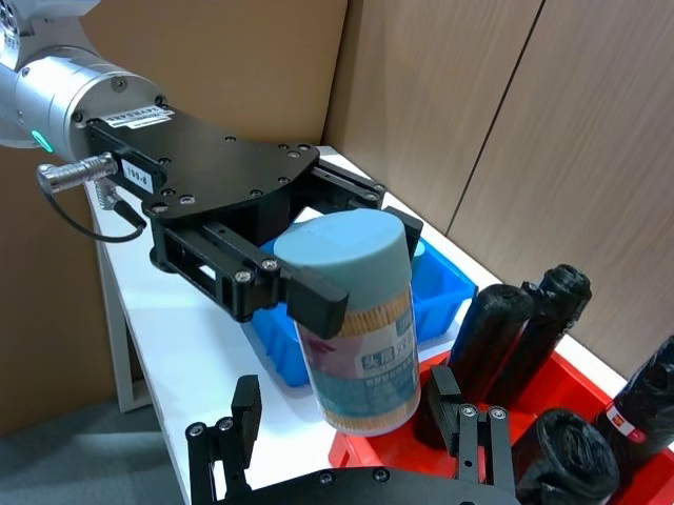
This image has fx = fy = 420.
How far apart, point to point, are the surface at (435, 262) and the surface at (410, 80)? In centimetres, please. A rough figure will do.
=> 37 cm
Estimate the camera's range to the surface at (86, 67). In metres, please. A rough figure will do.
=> 0.19 m
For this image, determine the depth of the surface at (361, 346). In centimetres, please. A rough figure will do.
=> 15 cm
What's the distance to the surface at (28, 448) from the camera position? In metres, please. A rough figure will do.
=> 0.89 m
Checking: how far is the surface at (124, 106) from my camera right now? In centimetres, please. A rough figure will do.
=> 20 cm
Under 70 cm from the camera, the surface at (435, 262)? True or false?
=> true
